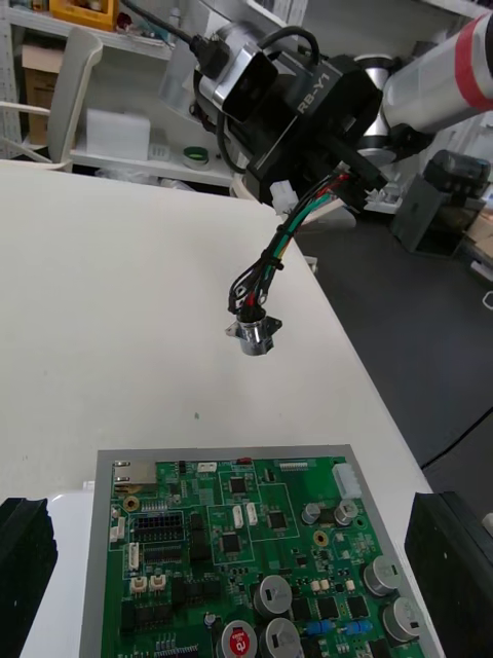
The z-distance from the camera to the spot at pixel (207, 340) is 23.8 in.
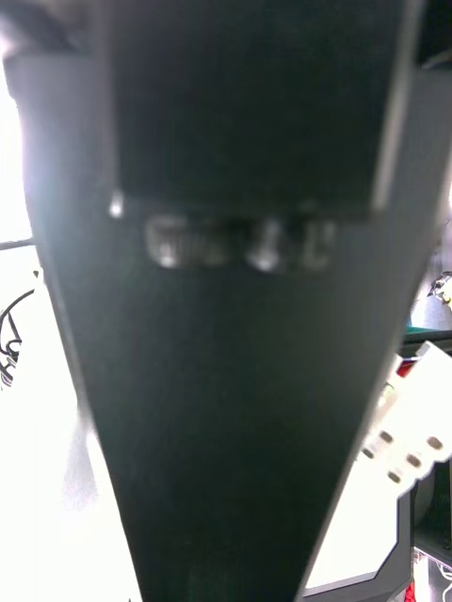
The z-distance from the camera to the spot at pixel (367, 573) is 9.0 in.
